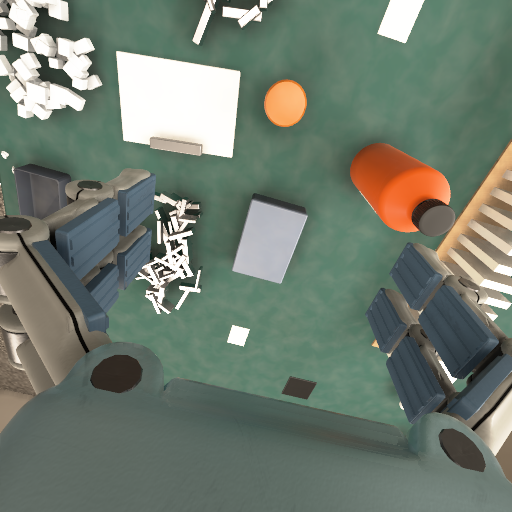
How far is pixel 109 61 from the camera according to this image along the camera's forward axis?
0.528 meters

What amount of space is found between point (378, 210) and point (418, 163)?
8.2 centimetres

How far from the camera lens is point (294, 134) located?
0.570 meters

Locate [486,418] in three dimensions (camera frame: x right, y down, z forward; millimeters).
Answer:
(51, 36, 65)

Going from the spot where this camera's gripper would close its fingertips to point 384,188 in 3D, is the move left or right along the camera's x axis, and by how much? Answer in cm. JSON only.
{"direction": "right", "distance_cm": 17.2}

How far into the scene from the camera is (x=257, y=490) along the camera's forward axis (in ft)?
0.127

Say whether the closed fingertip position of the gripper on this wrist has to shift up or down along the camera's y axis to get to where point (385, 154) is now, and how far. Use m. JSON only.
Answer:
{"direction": "up", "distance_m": 0.164}

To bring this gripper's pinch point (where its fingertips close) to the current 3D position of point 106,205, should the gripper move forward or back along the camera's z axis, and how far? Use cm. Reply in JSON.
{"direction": "back", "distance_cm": 5.1}

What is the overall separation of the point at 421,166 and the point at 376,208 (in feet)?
0.258

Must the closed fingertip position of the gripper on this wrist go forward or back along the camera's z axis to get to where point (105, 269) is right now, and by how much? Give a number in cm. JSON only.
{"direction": "back", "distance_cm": 3.5}

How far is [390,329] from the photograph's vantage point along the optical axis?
0.138 metres

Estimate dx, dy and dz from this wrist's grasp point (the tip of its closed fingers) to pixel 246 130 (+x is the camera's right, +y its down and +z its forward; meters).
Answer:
(-0.026, -0.240, 0.423)

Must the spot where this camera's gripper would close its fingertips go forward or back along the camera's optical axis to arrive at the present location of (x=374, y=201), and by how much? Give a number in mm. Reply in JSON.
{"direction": "forward", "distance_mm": 296}

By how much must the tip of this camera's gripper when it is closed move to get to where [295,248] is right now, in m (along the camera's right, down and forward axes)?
(0.085, -0.015, 0.546)

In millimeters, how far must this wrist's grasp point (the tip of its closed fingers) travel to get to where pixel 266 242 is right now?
488

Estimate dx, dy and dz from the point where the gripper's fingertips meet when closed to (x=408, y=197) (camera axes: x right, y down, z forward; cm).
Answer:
(19.4, -7.5, 24.3)

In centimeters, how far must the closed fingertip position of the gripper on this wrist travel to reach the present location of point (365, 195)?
40.4

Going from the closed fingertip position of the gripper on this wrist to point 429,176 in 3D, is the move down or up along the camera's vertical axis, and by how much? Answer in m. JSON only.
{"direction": "up", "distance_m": 0.102}

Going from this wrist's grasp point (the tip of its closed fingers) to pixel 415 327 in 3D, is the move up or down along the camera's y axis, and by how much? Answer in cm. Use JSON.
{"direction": "down", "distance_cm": 3.4}

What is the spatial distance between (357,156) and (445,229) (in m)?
0.259
